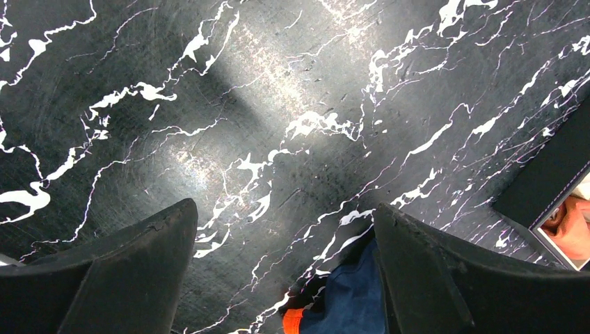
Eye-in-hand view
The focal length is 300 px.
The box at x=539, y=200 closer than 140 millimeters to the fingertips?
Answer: No
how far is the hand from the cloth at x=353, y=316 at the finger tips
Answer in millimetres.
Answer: 206 millimeters
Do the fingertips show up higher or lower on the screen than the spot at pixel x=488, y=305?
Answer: Higher
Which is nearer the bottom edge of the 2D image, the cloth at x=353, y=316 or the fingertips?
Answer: The cloth at x=353, y=316
